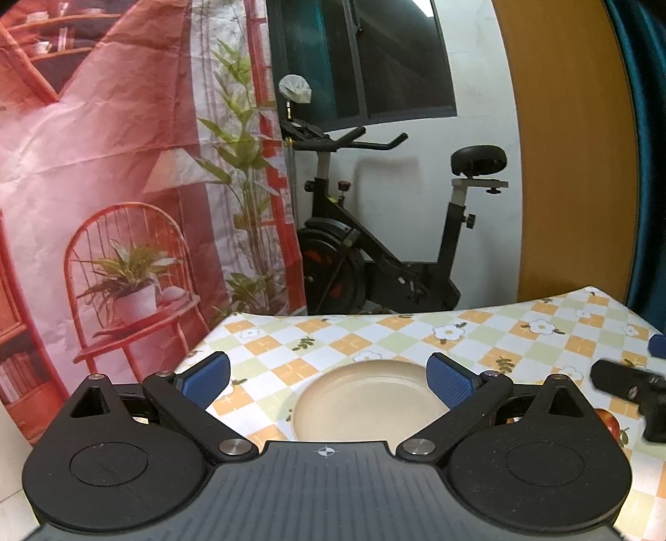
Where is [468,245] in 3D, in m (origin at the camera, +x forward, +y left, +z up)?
(1.263, -0.618, 0.157)

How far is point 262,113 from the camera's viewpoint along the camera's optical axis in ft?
3.440

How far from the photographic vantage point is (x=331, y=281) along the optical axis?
1355mm

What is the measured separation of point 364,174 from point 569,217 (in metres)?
1.042

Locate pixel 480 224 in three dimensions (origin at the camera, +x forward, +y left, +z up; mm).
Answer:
(1201, -650, 245)

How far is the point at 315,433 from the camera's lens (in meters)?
0.327

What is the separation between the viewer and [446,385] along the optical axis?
4.39 inches

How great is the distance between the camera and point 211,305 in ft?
3.244

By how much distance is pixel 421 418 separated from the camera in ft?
1.074

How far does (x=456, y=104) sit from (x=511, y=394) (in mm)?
1344

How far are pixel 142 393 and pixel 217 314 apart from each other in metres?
0.987

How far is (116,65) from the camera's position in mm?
560

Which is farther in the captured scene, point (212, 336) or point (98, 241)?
point (98, 241)

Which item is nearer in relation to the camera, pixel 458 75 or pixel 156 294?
pixel 156 294

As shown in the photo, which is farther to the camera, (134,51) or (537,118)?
(134,51)

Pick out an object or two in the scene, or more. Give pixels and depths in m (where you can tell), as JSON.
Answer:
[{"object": "table", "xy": [479, 333], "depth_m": 0.481}, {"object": "red printed backdrop", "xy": [104, 187], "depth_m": 0.637}, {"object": "exercise bike", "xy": [375, 250]}, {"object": "beige plate", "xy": [362, 402], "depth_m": 0.369}, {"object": "apple", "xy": [610, 423]}, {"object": "wooden door", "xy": [570, 146], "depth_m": 0.475}]

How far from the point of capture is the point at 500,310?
1.776 feet

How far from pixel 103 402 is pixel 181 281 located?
0.900 meters
